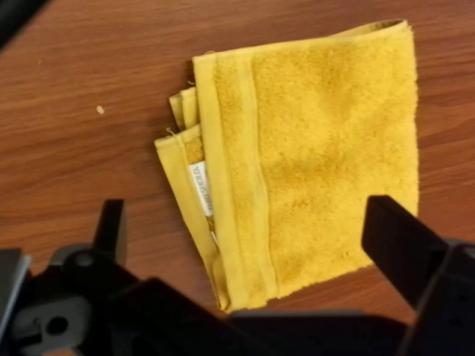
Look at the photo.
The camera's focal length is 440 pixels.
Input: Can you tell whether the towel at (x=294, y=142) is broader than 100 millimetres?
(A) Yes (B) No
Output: (A) Yes
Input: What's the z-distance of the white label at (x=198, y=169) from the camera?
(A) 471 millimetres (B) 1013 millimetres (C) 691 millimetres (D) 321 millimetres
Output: (D) 321 millimetres
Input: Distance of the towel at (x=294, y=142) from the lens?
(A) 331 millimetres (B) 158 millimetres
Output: (A) 331 millimetres
